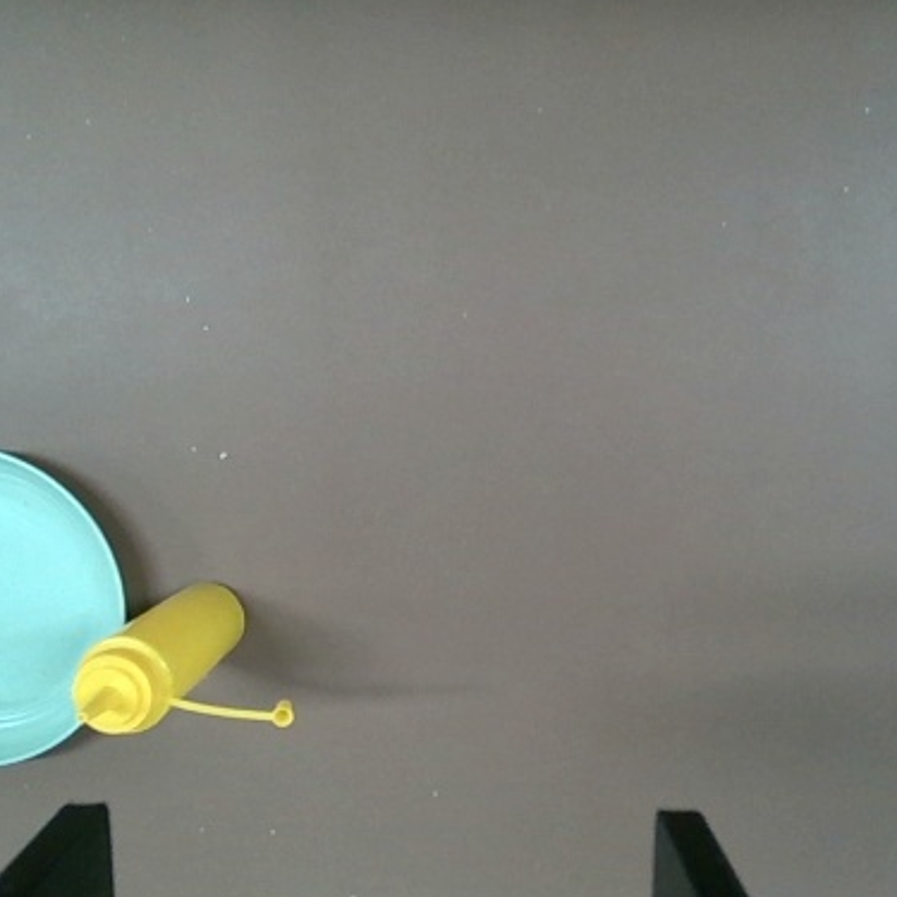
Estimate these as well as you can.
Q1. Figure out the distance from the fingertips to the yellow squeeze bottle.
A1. Roughly 29.0 cm

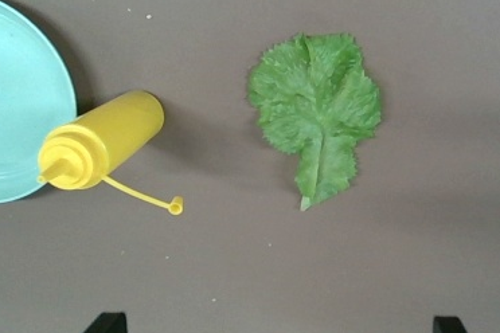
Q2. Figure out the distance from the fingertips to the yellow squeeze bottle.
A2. Roughly 24.3 cm

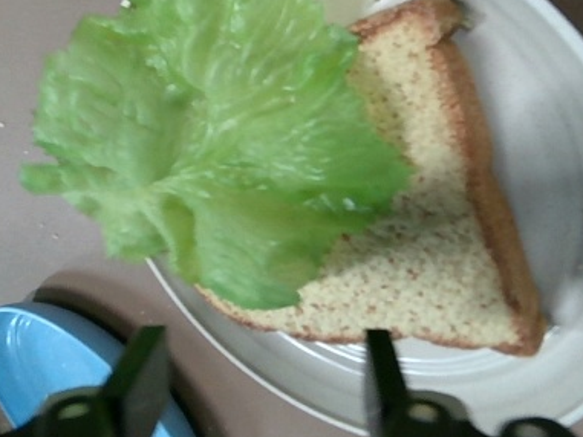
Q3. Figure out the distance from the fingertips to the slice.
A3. Roughly 6.0 cm

